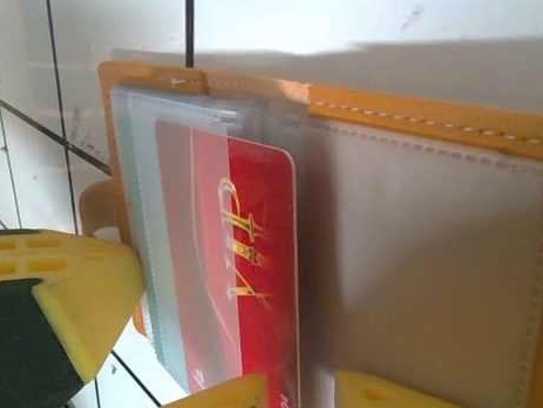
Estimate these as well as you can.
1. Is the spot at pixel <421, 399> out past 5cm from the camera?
Yes
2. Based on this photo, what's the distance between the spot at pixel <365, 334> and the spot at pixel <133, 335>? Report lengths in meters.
~0.146m
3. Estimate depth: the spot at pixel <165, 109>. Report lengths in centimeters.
It's about 11.3cm away.
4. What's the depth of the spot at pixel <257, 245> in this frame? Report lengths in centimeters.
That's 9.5cm.
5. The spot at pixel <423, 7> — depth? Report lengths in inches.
3.0in, roughly.
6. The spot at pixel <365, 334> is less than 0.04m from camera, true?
No
